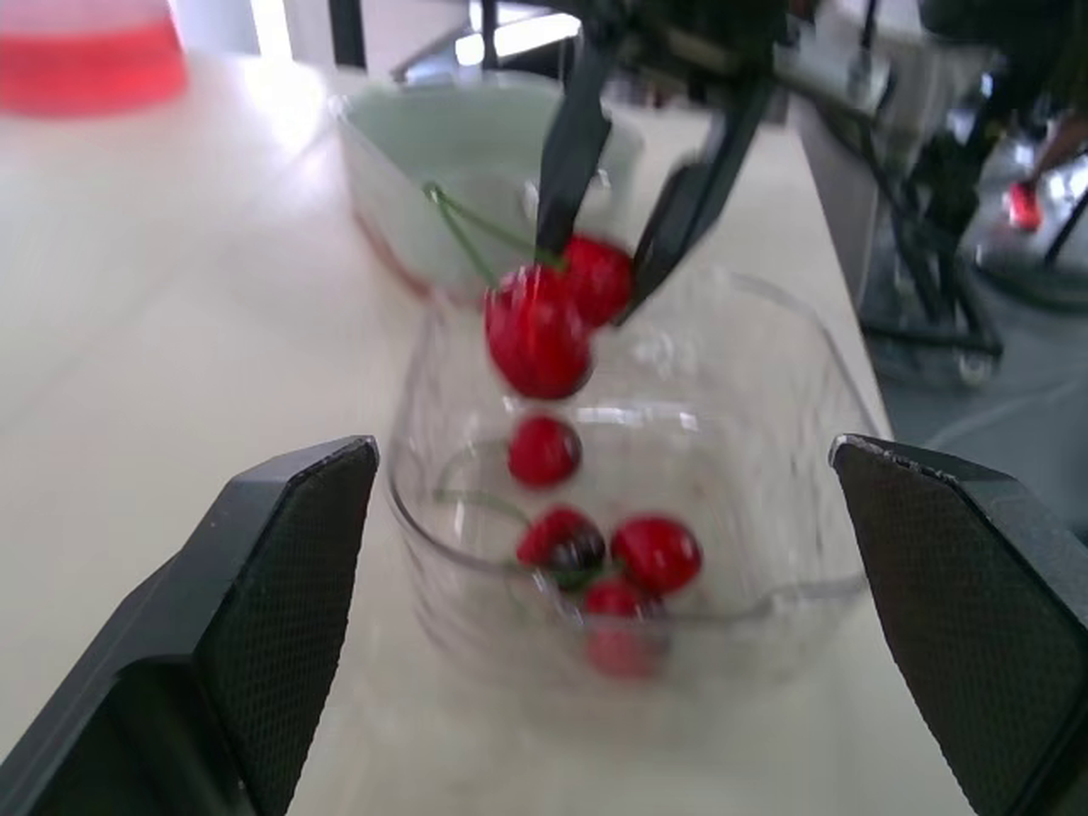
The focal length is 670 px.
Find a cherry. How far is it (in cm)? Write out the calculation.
Pixel: (658, 551)
Opposite edges: (626, 521), (687, 582)
Size in pixels = sqrt((687 - 626)^2 + (582 - 521)^2) = 86 px
Actual size ≈ 2.9 cm
Depth = focal length * actual size / size in pixels = 670 * 2.9 / 86 = 22.6 cm
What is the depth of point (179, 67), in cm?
57.4
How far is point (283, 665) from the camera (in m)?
0.07
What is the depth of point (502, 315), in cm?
19.2
